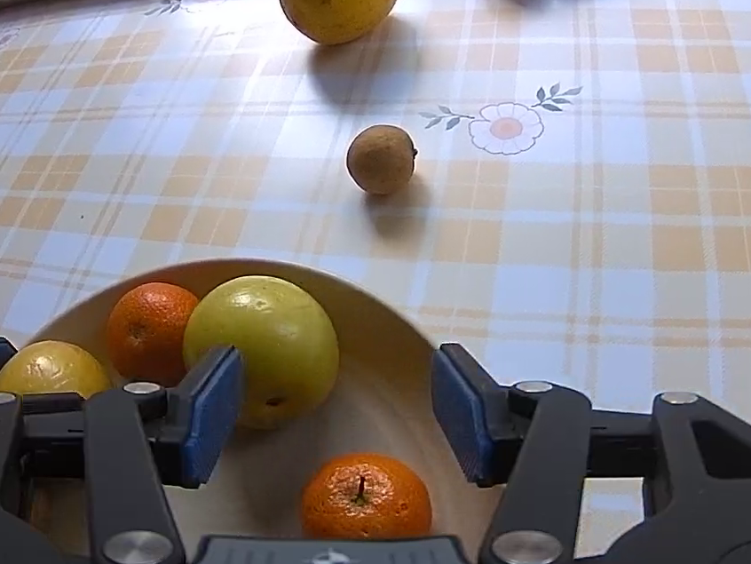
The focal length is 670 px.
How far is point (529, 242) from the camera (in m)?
0.233
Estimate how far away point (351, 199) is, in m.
0.269
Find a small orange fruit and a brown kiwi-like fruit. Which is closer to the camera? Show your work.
Small orange fruit: at (358, 496), depth: about 16.0 cm
Brown kiwi-like fruit: at (382, 151), depth: about 25.1 cm
Comparison: 16.0 < 25.1
Closer: small orange fruit
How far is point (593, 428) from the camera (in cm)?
8.6
